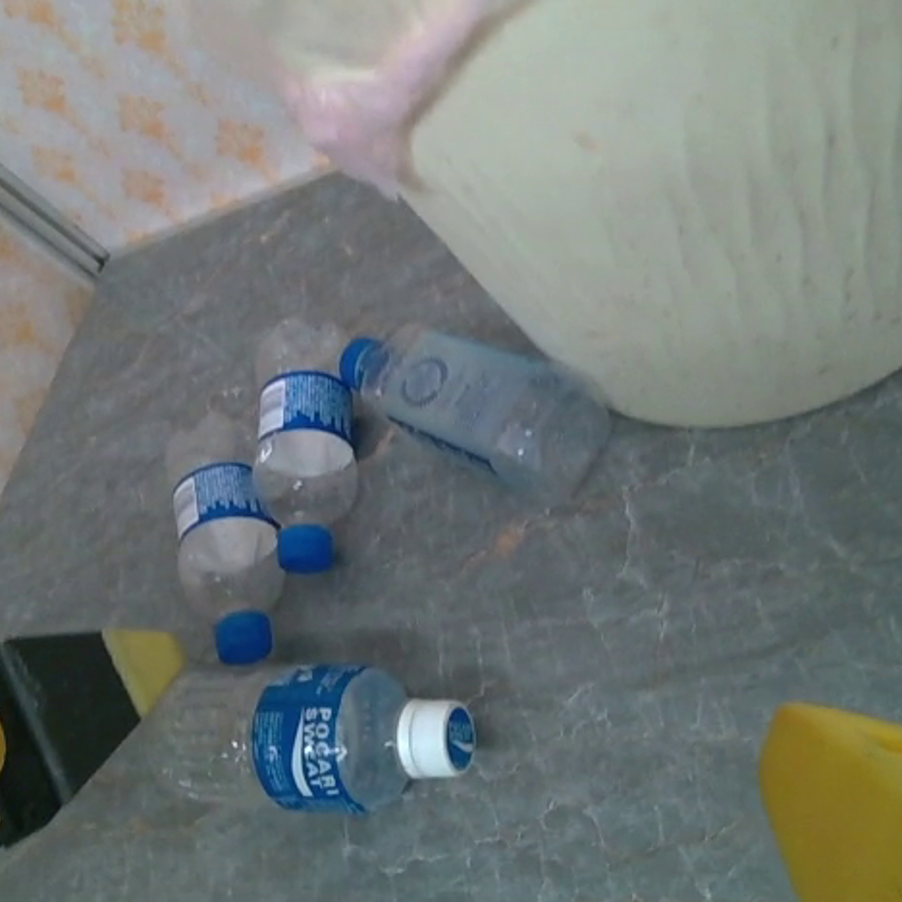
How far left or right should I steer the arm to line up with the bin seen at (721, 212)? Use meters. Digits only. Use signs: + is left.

-0.101

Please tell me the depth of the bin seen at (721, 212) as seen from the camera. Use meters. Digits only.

0.223

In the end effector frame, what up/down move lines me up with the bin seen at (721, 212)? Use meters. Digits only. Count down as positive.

-0.040

